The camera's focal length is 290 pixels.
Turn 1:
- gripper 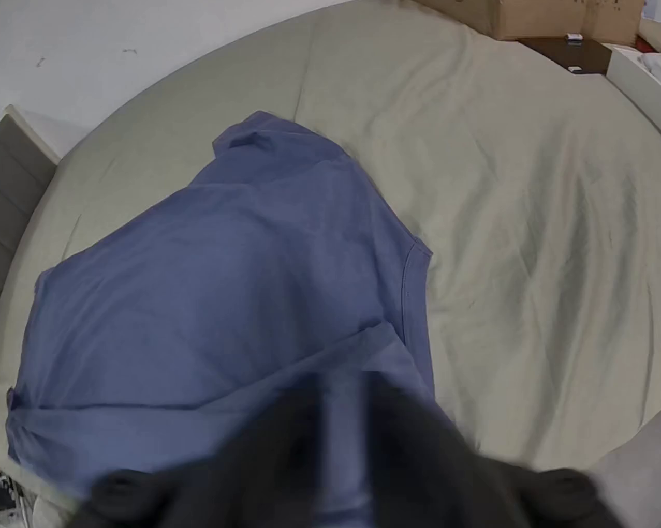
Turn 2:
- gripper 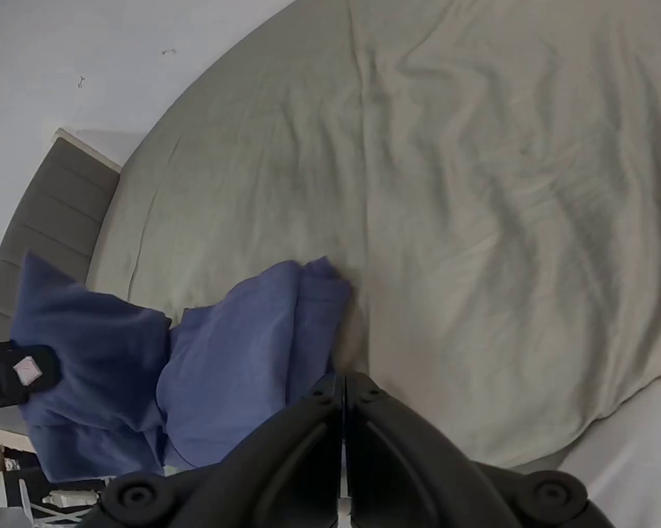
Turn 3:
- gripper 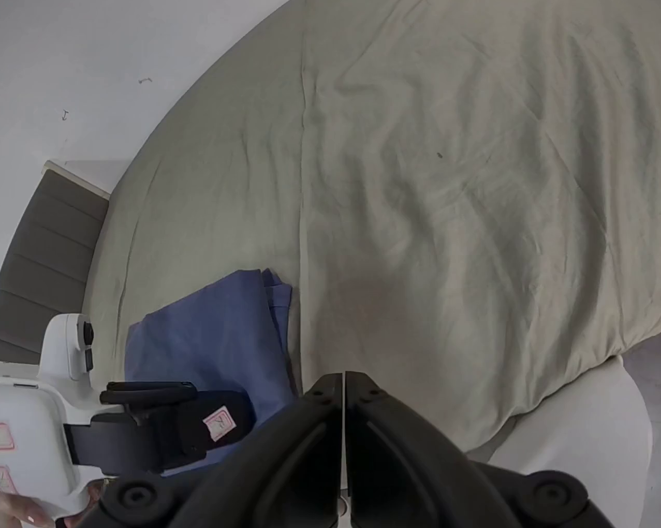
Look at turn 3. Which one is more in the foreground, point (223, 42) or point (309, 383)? point (309, 383)
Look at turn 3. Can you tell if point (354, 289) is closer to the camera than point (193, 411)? no
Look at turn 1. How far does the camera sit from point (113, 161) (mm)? 536
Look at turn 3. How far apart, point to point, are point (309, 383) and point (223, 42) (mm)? 1126
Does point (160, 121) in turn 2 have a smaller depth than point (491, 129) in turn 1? no
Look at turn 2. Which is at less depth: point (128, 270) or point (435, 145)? point (435, 145)
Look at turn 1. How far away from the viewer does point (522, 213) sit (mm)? 231
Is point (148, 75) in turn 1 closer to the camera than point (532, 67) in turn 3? no
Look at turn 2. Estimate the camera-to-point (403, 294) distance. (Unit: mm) 197
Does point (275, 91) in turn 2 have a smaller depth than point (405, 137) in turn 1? no
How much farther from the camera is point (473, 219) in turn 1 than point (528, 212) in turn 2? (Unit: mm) 74
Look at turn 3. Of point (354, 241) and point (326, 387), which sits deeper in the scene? point (354, 241)
